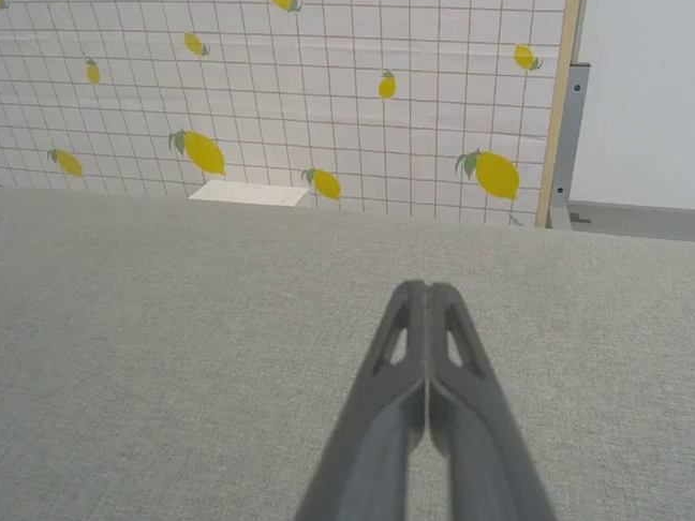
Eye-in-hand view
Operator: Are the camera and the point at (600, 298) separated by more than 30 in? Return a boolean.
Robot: False
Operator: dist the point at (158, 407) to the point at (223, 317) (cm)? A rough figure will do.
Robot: 8 cm.
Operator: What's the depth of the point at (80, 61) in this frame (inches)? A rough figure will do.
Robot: 43 in.
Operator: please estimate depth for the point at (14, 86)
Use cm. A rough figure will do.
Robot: 117 cm.
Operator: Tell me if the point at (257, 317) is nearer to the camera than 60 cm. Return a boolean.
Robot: True
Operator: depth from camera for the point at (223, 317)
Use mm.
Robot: 376 mm.
